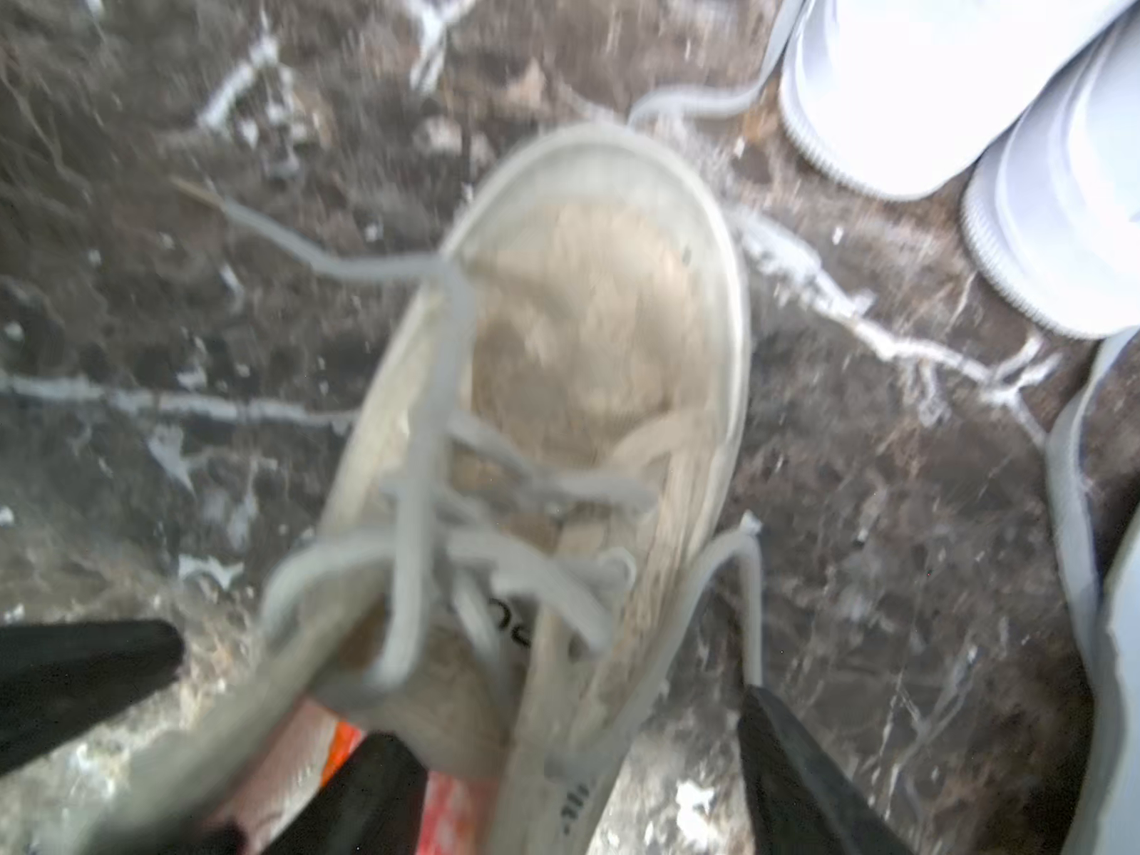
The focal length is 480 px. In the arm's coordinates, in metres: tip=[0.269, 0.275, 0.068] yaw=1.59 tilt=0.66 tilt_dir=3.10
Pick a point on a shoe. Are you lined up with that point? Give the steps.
Shoe: pixel (1114, 208)
Where the gripper would land if lowered straight down: (575, 650)
Offset right in the image ≈ 0.145 m
Offset up in the image ≈ 0.116 m
Image right, in the arm's axes = (cos(yaw), sin(yaw)) = (cos(1.59), sin(1.59)) = (-0.019, 1.000)
Image up, in the arm's axes = (-sin(yaw), cos(yaw)) = (-1.000, -0.019)
Move = offset right × image right + offset up × image up = 0.145 × (-0.019, 1.000) + 0.116 × (-1.000, -0.019) = (-0.119, 0.143) m
New position = tip + move = (0.269, 0.275) + (-0.119, 0.143) = (0.150, 0.418) m
Distance to move = √((-0.119)² + 0.143²) = 0.186 m
Lined up (within 0.02 m)? 0.186 ≥ 0.02, so no
